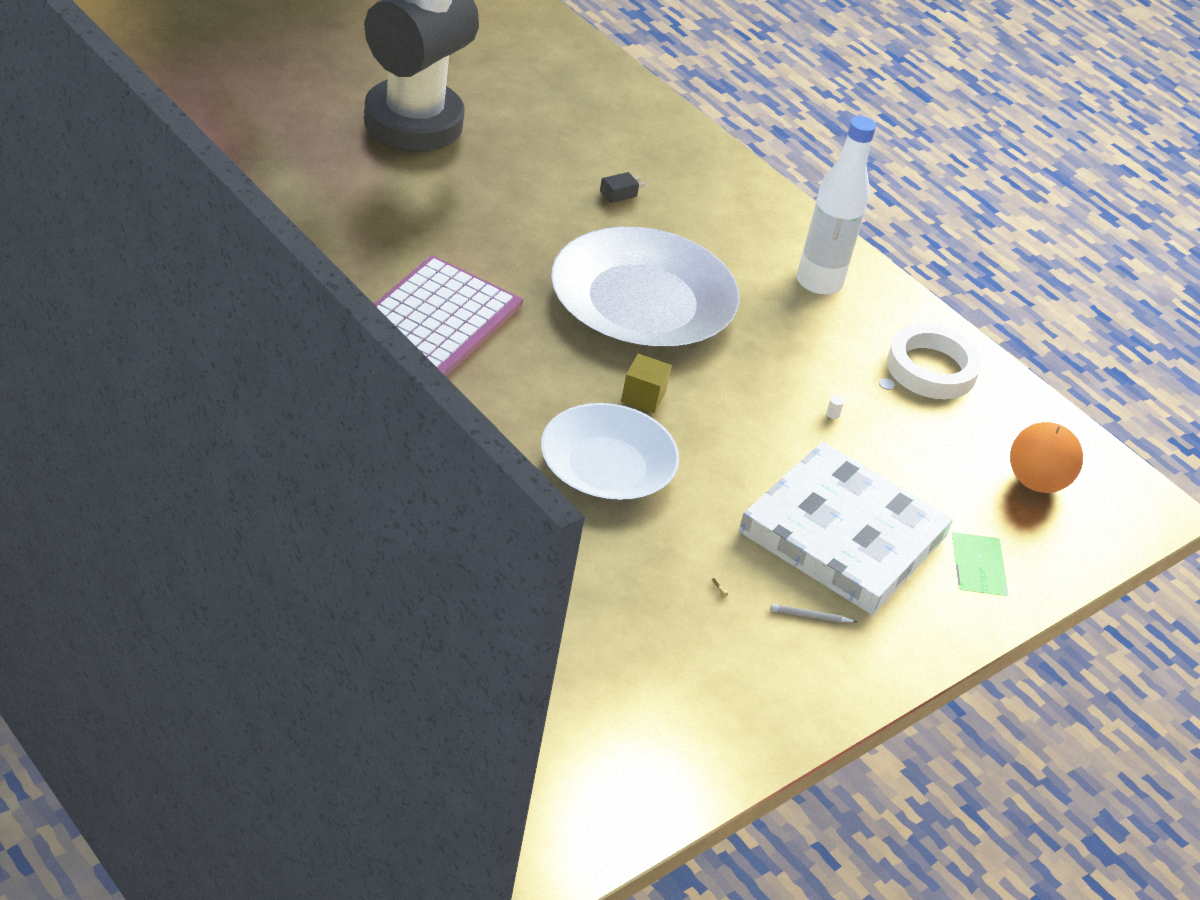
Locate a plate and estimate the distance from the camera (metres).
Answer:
[610,451], 2.075 metres

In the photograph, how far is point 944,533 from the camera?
203.8 centimetres

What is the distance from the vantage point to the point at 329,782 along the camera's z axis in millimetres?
1683

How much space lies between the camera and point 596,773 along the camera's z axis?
175.9 cm

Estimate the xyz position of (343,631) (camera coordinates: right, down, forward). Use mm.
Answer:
(-208, 147, 1541)

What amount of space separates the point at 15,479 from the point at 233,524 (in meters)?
0.576

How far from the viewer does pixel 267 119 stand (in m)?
2.449

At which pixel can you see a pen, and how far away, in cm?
(809,613), 193.6 cm

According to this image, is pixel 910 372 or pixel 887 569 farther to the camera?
pixel 910 372

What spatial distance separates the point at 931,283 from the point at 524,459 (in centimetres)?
243.3

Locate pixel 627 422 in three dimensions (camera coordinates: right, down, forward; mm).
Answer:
(30, -30, 2096)

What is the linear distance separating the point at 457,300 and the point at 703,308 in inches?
11.74

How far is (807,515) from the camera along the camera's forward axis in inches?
79.09

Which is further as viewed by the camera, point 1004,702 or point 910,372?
point 1004,702

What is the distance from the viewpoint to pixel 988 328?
349.0cm

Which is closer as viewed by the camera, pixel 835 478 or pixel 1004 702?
pixel 835 478

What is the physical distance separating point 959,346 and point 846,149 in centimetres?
27.2

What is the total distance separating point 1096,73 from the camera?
13.884 feet

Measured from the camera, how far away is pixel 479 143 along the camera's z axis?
2477 mm
